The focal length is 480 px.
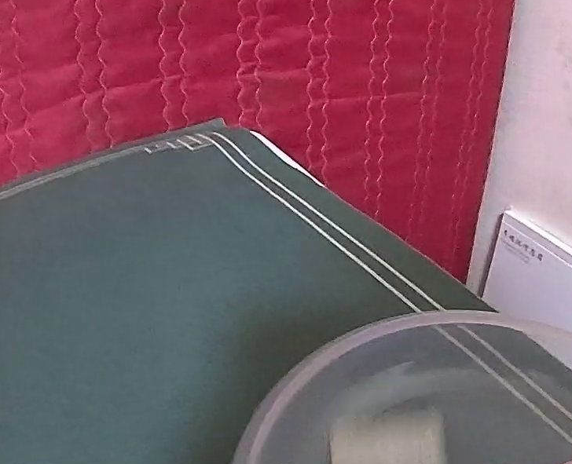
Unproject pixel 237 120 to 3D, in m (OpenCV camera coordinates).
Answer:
(-0.069, -0.152, 0.647)

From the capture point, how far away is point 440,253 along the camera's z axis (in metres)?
0.943

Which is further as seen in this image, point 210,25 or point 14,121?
point 210,25

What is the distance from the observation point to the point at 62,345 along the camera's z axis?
0.934 ft

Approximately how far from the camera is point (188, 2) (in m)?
0.549

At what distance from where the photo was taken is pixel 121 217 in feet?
1.379

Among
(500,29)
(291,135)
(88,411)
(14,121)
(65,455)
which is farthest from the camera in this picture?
(500,29)

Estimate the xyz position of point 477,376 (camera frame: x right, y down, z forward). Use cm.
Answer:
(10.4, 7.7, 24.0)

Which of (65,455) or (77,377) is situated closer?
(65,455)

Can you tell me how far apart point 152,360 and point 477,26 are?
744 mm

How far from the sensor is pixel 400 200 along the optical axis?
2.706 feet

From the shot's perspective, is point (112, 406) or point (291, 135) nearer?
point (112, 406)

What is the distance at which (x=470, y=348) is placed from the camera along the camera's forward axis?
243mm

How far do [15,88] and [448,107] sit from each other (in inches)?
25.90

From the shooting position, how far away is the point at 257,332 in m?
0.288

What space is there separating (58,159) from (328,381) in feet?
1.601

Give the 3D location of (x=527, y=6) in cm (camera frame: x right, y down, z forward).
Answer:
(40.2, -44.3, 74.7)

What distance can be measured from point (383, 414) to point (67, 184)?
424mm

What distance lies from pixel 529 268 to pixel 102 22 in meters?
0.837

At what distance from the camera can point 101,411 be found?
0.784ft

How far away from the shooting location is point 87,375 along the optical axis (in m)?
0.262

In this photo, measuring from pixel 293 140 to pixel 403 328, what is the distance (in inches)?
19.35

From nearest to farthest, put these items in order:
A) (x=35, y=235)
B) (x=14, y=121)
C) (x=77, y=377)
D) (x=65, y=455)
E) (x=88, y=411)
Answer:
(x=65, y=455) < (x=88, y=411) < (x=77, y=377) < (x=35, y=235) < (x=14, y=121)
